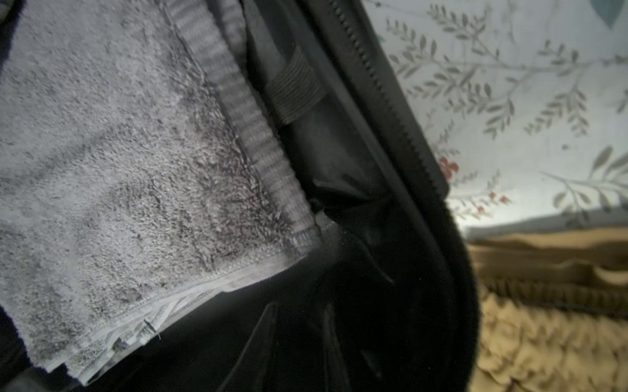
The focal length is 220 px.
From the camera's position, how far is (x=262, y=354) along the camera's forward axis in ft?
0.216

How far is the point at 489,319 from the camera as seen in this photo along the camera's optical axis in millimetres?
116

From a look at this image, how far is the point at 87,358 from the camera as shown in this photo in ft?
0.562

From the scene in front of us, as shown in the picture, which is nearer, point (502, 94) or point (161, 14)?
point (161, 14)

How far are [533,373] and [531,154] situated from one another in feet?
0.360

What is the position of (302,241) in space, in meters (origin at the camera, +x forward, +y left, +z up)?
(0.121, 0.001, -0.026)

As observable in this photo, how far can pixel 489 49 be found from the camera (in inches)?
5.24

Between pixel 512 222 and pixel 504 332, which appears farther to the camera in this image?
pixel 512 222

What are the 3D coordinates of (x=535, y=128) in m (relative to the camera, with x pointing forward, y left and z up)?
(0.131, -0.139, 0.035)

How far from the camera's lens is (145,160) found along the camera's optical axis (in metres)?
0.119

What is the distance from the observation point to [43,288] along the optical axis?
153mm

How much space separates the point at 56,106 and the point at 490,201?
267mm

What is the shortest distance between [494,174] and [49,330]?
1.036ft

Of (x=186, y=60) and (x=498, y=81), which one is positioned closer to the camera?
(x=186, y=60)

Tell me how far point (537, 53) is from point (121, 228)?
261 mm

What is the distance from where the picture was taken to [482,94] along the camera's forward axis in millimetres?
136

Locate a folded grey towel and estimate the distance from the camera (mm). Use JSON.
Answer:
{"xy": [118, 170], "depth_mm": 123}

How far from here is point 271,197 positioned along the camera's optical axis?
115 millimetres
